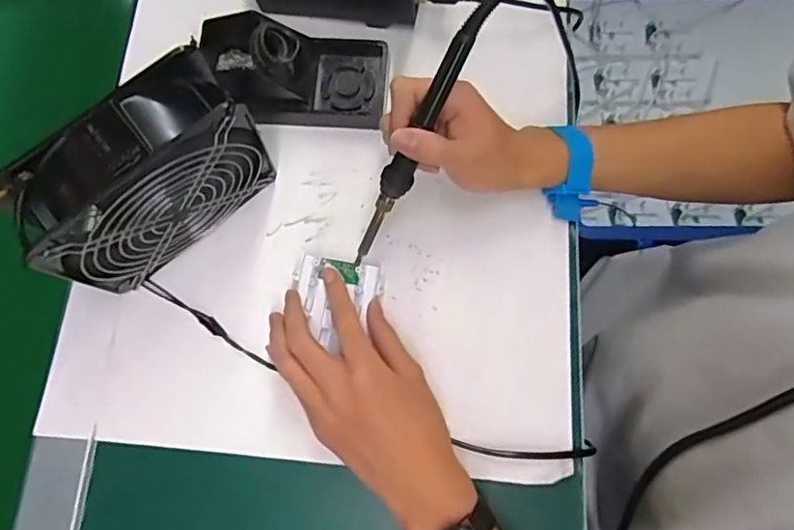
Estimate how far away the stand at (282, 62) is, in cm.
47.4
